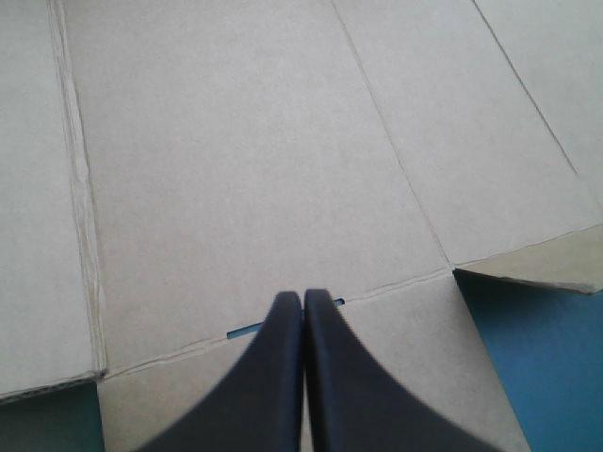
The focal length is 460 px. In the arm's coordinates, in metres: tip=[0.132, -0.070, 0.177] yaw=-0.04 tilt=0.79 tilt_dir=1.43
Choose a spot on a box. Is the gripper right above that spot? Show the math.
Box: at (246, 169)
Spot straight below the gripper: (280, 364)
Gap right in the image ~ -0.018 m
Gap up in the image ~ 0.100 m
Image right, in the arm's axes = (cos(yaw), sin(yaw)) = (cos(-0.04), sin(-0.04)) = (0.999, -0.040)
Image up, in the arm's axes = (-sin(yaw), cos(yaw)) = (0.040, 0.999)
Move = gap right * image right + gap up * image up = -0.018 * (0.999, -0.040) + 0.100 * (0.040, 0.999) = (-0.014, 0.101) m
Target = tip + move = (0.132, -0.070) + (-0.014, 0.101) = (0.118, 0.031) m
Distance to move = sqrt((-0.014)**2 + 0.101**2) = 0.102 m
Lined up (within 0.02 m)? 0.102 >= 0.02, so no
